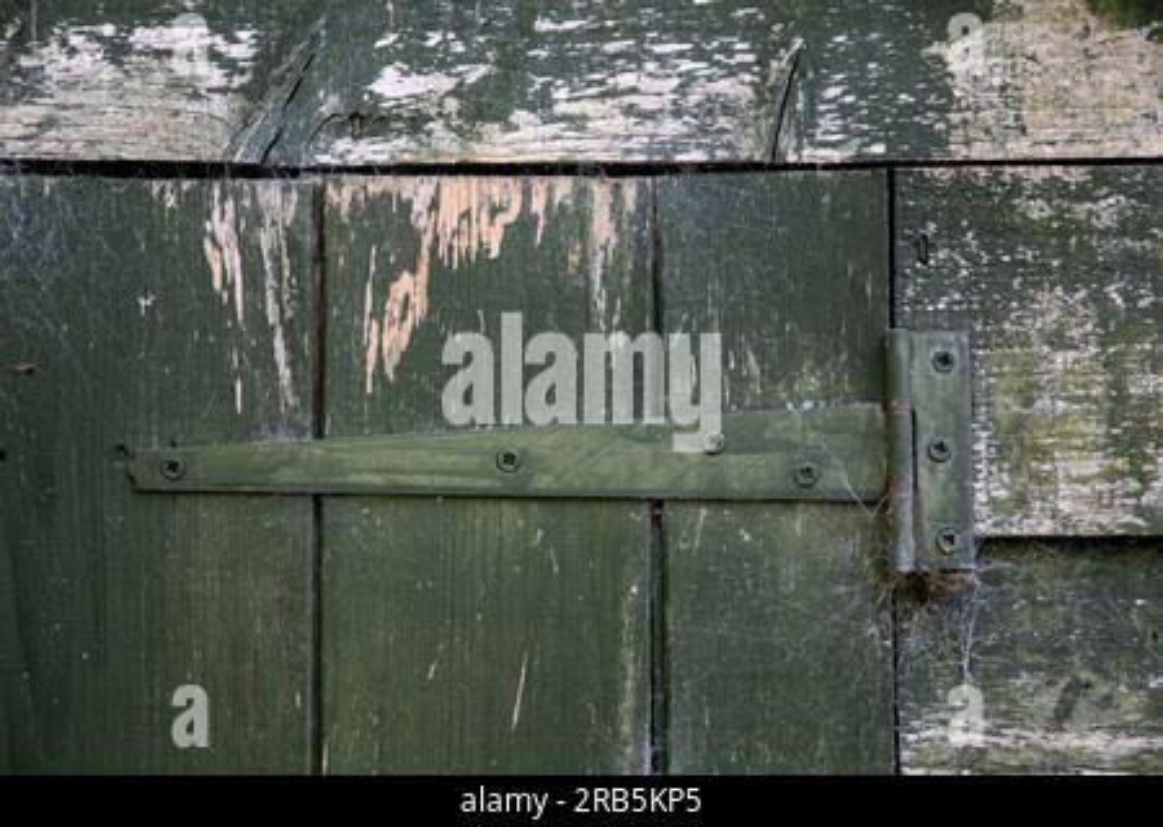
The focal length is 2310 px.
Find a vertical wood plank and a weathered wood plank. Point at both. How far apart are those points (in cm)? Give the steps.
Vertical wood plank: at (479, 569), depth ~ 91.7 cm
Weathered wood plank: at (779, 562), depth ~ 91.6 cm
Difference in the image plane ~ 11.9 cm
Depth difference = 91.7 - 91.6 = 0.1 cm
Distance = sqrt(difference in the image plane**2 + depth difference**2) = sqrt(11.9**2 + 0.1**2) = 11.9 cm
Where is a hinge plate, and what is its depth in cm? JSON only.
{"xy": [554, 461], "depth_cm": 91.4}
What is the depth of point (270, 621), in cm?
91.8
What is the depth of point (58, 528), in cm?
92.0
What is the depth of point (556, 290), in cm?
91.9
